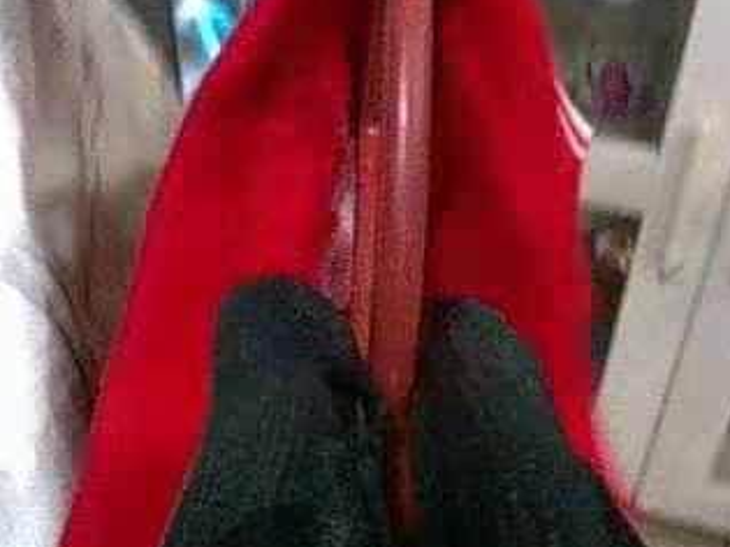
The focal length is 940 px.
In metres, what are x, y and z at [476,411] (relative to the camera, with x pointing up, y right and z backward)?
(-0.011, 0.009, -0.075)

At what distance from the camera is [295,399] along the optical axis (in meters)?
0.071

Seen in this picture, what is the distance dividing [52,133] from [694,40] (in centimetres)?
65.1

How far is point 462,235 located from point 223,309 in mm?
53

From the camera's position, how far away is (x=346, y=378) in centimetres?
7.5

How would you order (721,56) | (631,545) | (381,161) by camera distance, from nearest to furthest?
(631,545) < (381,161) < (721,56)

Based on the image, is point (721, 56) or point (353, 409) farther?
point (721, 56)

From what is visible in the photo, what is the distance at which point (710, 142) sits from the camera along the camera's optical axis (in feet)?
2.548

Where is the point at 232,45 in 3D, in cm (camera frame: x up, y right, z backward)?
(3.4, -2.0, -13.6)

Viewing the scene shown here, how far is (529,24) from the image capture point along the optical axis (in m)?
0.123

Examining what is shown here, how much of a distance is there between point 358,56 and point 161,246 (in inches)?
1.57

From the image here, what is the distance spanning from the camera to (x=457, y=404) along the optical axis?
0.252 ft

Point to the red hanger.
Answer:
(392, 130)

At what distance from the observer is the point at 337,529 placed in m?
0.061

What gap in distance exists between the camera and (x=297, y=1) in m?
0.129

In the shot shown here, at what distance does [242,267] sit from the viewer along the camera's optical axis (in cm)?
13.7

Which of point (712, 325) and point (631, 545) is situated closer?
point (631, 545)
